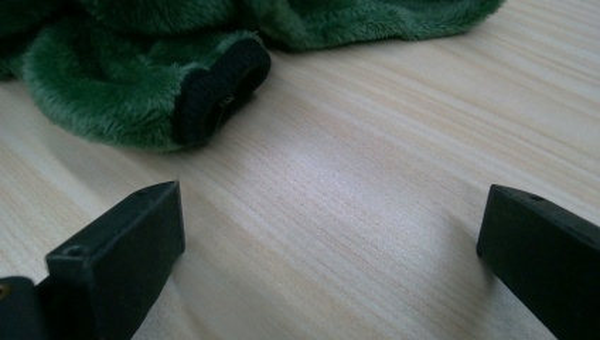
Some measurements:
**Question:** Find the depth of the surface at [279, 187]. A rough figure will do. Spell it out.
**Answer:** Four inches

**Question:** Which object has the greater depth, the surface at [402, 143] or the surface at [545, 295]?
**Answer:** The surface at [402, 143]

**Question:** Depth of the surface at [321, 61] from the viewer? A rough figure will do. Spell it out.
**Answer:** Five inches

